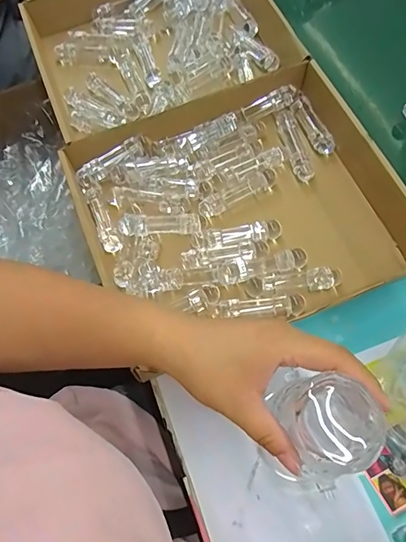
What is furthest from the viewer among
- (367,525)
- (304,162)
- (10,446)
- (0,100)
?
(0,100)

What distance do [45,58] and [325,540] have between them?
67.6cm

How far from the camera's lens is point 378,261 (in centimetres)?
47.4

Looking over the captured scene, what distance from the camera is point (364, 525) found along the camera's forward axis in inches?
14.64

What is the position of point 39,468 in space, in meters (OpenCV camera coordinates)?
(-0.083, 0.099, 0.216)

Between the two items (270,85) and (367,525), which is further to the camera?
(270,85)

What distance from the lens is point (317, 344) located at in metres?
0.266

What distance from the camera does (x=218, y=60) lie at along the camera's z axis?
1.909 ft

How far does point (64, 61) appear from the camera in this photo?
0.618 m

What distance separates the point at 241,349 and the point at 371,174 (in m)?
0.321

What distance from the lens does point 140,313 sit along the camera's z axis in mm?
302

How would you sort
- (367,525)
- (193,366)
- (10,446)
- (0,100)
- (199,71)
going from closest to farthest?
(10,446) → (193,366) → (367,525) → (199,71) → (0,100)

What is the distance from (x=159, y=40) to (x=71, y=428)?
564mm

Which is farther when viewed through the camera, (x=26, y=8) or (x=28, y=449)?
(x=26, y=8)

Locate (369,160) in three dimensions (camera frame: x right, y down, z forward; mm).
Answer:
(186, -124, 497)

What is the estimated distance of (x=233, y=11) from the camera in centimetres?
63.4

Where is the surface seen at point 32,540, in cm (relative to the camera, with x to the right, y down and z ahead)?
(-7.6, 12.1, 19.1)

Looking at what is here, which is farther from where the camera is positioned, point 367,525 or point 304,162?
point 304,162

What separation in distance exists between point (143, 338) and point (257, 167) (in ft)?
0.958

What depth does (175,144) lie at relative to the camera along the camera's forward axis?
1.708 feet

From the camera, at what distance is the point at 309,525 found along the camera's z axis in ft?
1.229

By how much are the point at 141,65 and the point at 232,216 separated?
27.6 cm

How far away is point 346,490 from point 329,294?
7.19 inches
